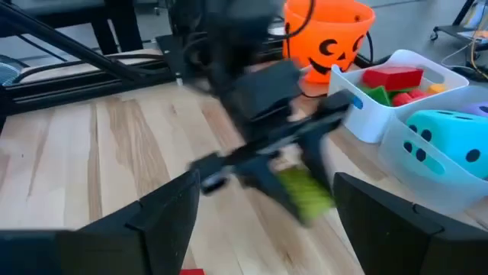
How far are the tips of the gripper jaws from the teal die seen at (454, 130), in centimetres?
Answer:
about 30.5 centimetres
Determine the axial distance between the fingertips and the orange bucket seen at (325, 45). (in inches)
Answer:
about 15.5 inches
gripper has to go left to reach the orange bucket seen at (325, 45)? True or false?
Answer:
false
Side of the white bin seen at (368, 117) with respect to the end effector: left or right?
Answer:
right
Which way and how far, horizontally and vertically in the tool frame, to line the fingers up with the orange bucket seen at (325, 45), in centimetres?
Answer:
13.9 centimetres right; 5.5 centimetres up
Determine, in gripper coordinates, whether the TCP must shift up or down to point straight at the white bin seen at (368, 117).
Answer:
down
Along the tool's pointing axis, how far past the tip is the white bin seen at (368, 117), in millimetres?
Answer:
about 271 millimetres
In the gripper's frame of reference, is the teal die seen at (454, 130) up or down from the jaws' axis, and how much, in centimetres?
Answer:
3.9 centimetres down
